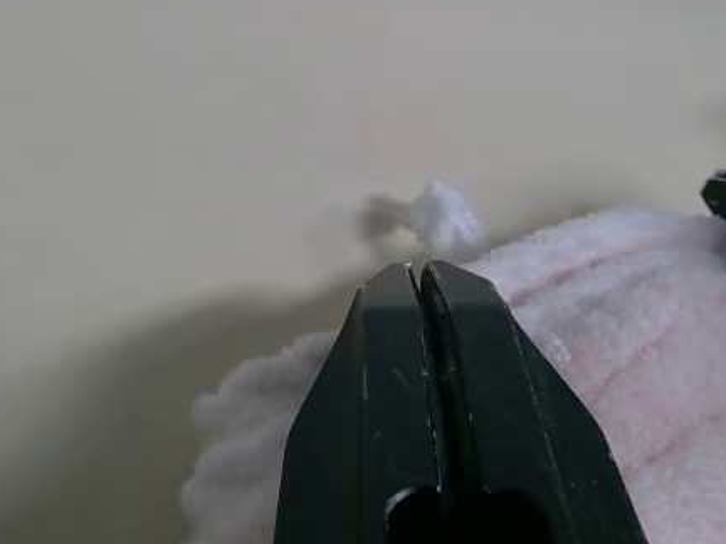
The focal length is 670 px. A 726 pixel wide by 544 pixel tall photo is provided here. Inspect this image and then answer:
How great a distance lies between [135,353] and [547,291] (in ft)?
0.231

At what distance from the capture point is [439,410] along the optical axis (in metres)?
0.068

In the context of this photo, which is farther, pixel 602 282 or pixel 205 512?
pixel 602 282

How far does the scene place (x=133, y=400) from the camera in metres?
0.092

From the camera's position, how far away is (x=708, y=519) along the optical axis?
93mm

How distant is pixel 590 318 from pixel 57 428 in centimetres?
8.3

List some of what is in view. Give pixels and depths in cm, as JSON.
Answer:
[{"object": "small white tag", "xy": [447, 219], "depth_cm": 13.8}]

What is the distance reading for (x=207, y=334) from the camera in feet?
0.345

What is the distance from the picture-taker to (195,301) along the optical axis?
11.0 centimetres

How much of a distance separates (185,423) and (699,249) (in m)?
0.126

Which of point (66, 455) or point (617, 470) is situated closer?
point (617, 470)

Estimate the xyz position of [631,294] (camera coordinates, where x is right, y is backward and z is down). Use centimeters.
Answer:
(4.8, -12.0, 0.4)

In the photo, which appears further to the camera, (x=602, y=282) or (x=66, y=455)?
(x=602, y=282)

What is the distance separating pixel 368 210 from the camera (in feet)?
0.472

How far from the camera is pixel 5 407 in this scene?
86 mm

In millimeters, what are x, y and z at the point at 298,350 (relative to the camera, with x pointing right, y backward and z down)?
(-11, -110, 13)

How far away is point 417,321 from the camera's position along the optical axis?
77 millimetres

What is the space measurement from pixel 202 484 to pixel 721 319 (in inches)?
3.94
